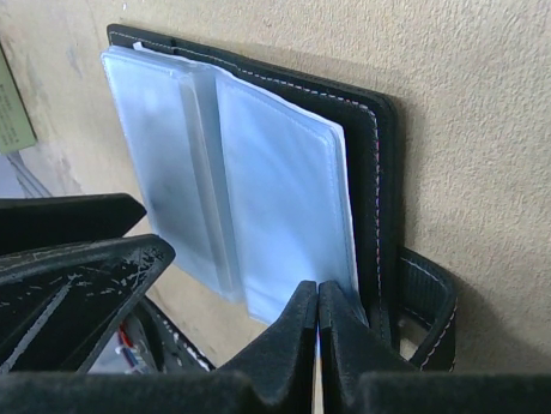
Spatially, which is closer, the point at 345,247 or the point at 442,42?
the point at 442,42

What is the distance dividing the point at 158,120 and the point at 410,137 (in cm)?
10.3

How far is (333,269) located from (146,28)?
0.123 meters

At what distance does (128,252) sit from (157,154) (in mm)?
42

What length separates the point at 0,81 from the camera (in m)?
0.429

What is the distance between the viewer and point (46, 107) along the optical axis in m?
0.383

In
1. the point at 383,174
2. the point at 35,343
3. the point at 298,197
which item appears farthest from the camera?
the point at 35,343

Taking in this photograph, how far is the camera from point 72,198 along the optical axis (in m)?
0.199

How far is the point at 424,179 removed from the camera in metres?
0.106

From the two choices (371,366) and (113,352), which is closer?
(371,366)

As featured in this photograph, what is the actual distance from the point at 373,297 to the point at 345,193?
3.2cm

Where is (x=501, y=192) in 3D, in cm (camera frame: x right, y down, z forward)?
(4.5, -0.3, 9.1)

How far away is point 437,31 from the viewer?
0.296 ft

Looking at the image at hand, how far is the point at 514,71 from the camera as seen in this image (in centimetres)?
8.0

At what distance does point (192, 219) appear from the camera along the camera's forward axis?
0.189 metres

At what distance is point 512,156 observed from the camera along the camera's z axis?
0.086 m

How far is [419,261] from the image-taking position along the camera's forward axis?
11.5 centimetres

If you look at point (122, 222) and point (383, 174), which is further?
point (122, 222)

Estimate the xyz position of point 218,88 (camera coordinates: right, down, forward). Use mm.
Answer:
(-17, -36, 150)

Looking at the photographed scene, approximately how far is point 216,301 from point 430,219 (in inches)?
6.62

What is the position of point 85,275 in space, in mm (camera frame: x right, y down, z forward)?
(-64, 23, 164)

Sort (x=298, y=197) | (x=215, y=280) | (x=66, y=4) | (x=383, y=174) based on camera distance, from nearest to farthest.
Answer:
(x=383, y=174), (x=298, y=197), (x=215, y=280), (x=66, y=4)

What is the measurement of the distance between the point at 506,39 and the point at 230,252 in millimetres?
127
